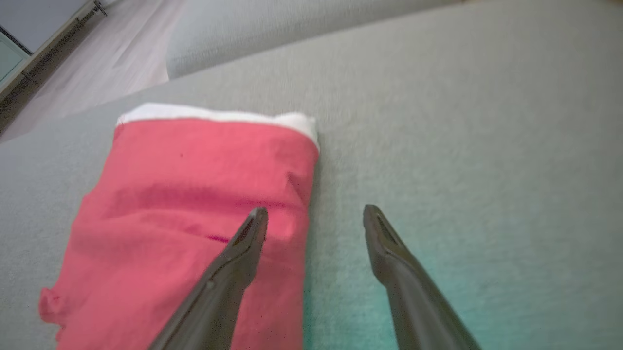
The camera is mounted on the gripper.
<question>How far into the scene is the point at 454,85, counting from the camera? Tell me briefly.</question>
<answer>19.4 cm, roughly.</answer>
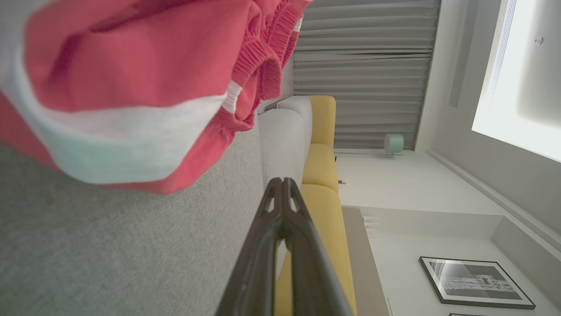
<question>How far into the scene is the point at 162,263, counting from the camera? Tell me briefly.</question>
<answer>17.1 cm, roughly.</answer>
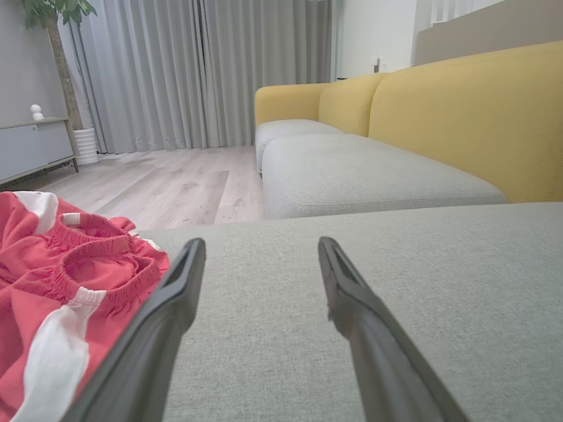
<question>How far into the scene is the point at 549,397, counting from the camera? Tell me briefly.</question>
<answer>18.3 cm, roughly.</answer>
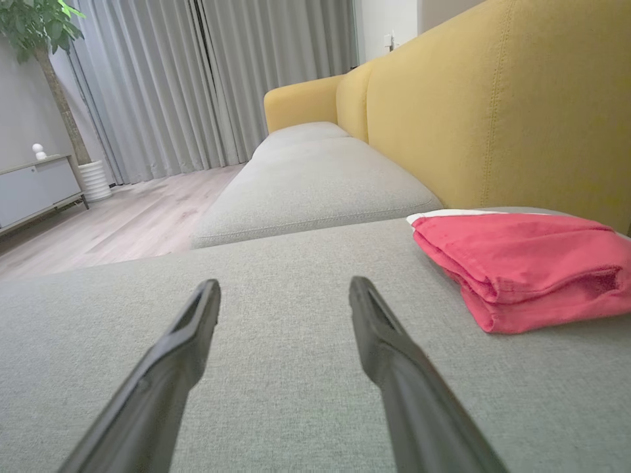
<question>How far into the scene is the point at 5,99, counting from the camera? Tell me briefly.</question>
<answer>239.5 cm, roughly.</answer>
